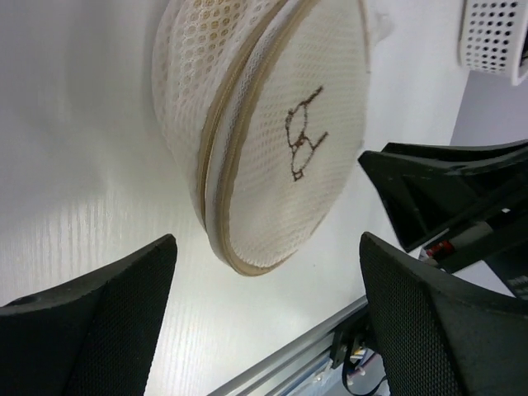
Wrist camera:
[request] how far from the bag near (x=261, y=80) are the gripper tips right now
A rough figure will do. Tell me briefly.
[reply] Distance from the fingertips to the bag: 7 centimetres.
